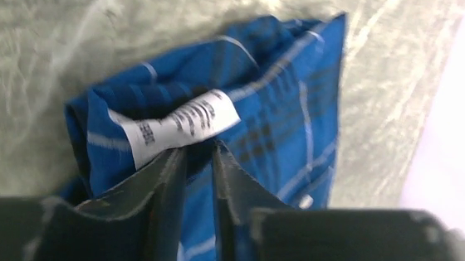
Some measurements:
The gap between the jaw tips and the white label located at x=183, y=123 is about 0.013 metres.
